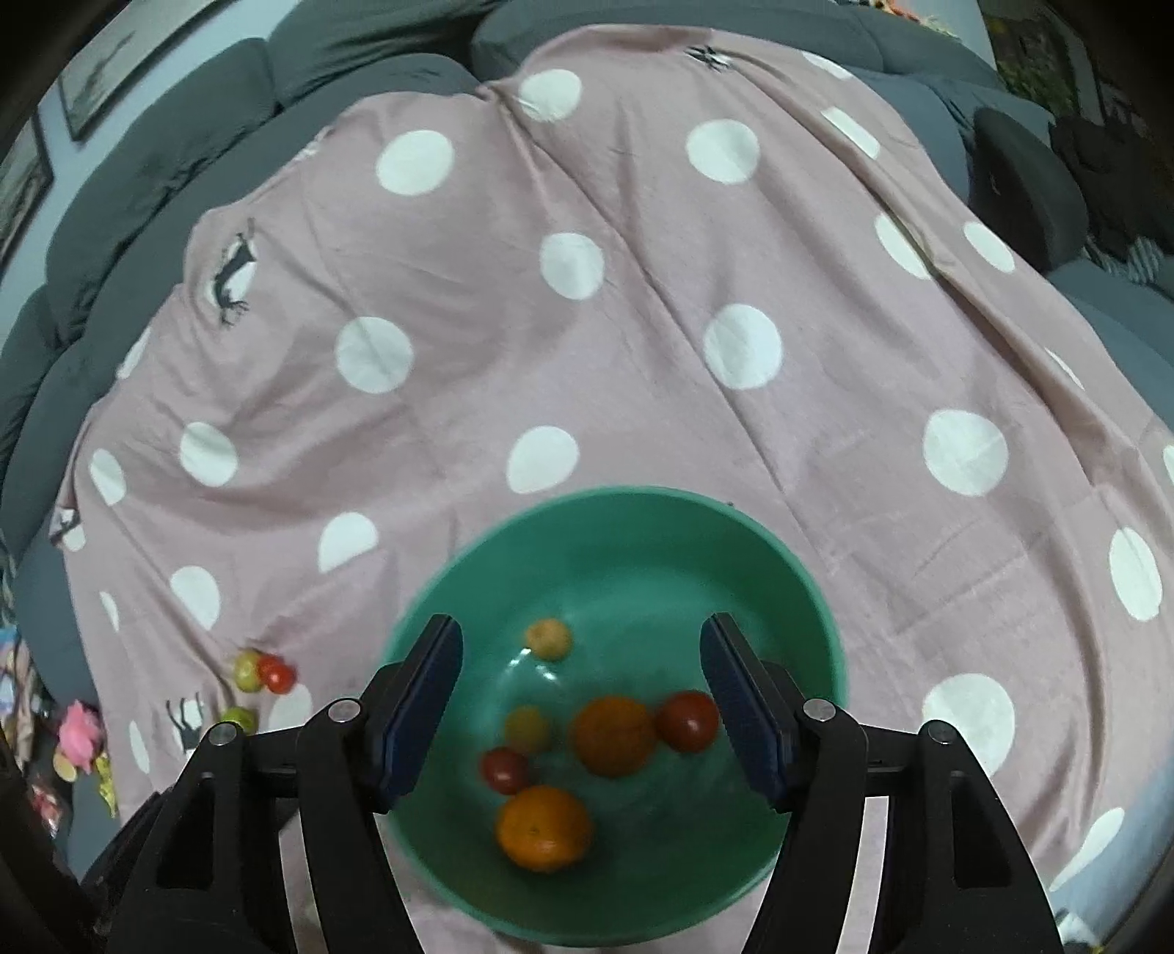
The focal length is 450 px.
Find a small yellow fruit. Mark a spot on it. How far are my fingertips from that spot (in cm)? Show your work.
Where the fingertips would meet: pixel (589, 628), depth ≈ 12.9 cm
Small yellow fruit: pixel (548, 637), depth ≈ 24.8 cm
Forward = object depth - fingertip depth = 24.8 - 12.9 = 11.9 cm
Right of the fingertips ≈ -2.2 cm
Down from the fingertips ≈ 3.9 cm
Total distance = √(forward² + right² + down²) = √(11.9² + (-2.2)² + 3.9²) = 12.7 cm
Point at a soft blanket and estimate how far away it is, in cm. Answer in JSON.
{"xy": [666, 256], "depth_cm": 34.3}
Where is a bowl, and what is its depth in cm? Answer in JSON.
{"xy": [633, 568], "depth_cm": 25.4}
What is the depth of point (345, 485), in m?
0.385
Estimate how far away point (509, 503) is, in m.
0.377
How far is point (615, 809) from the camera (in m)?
0.188
